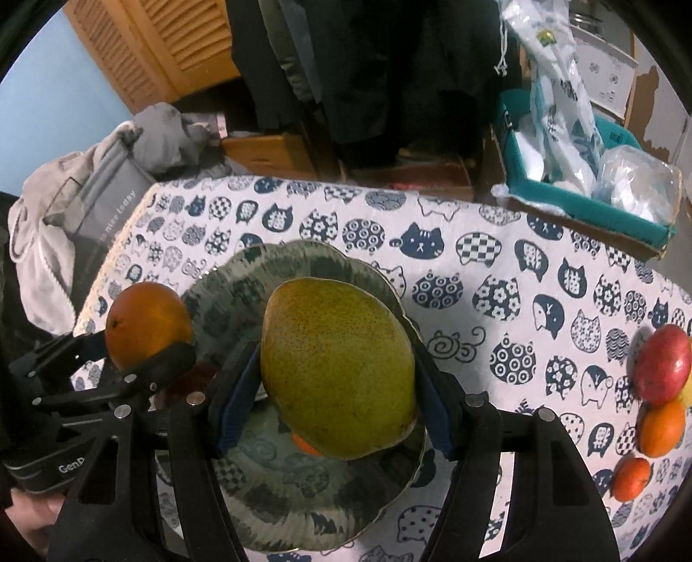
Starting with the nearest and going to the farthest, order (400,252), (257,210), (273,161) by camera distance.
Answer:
(400,252) → (257,210) → (273,161)

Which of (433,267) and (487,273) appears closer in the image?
(487,273)

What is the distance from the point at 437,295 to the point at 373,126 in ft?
1.061

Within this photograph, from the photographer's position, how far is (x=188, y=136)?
22.87 inches

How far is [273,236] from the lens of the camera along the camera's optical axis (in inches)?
11.09

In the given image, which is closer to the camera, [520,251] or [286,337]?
[286,337]

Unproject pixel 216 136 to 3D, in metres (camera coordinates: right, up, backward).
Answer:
(-0.383, 0.464, -0.713)

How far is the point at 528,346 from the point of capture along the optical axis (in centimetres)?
15.5

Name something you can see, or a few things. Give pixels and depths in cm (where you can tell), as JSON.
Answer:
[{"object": "green-yellow mango", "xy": [337, 368], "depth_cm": 8.8}, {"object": "red apple", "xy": [662, 365]}, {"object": "small tangerine", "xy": [632, 478]}, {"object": "plate", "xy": [268, 510]}, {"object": "orange", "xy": [147, 327], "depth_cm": 12.2}]

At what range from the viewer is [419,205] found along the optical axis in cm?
23.5

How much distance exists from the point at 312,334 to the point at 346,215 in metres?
0.186

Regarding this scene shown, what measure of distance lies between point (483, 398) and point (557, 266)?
0.184 metres

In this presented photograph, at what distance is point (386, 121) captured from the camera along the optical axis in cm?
39.2

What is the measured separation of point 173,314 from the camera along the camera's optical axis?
135 millimetres

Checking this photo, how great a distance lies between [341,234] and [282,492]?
0.245m

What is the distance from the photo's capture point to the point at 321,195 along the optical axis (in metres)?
0.274

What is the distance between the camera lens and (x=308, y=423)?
88 mm

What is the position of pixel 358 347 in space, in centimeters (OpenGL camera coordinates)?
(0.8, -2.4, -9.1)
